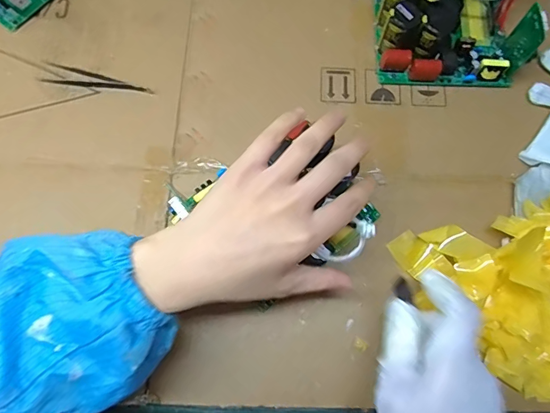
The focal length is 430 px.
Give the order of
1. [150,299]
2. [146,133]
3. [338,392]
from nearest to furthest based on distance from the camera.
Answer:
[150,299], [338,392], [146,133]

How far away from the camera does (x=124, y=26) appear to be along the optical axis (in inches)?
17.54

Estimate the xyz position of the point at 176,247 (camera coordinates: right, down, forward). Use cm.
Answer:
(-6.0, 2.5, 26.3)

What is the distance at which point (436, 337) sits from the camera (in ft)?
0.88

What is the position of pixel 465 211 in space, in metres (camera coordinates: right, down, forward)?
(0.181, 0.004, 0.393)

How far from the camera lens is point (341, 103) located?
423mm

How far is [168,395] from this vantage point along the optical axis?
35.1 centimetres

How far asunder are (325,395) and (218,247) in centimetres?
17.8

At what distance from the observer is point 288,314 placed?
0.37m

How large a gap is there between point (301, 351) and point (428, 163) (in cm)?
21.6

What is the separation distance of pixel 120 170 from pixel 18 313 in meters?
0.17

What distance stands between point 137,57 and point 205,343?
0.29 m

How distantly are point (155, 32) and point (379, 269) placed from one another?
1.070ft

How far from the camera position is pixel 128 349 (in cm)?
25.2

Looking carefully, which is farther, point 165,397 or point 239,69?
point 239,69

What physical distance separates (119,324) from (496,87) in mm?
411

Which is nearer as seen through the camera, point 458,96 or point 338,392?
point 338,392

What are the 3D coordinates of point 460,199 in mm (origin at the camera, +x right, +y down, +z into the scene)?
(178, -6, 398)

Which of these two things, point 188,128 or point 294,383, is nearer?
point 294,383

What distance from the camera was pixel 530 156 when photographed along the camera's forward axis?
1.291 ft

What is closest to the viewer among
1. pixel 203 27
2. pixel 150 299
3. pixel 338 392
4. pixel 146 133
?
pixel 150 299

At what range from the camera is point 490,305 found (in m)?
0.33

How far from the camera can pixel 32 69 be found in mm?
435
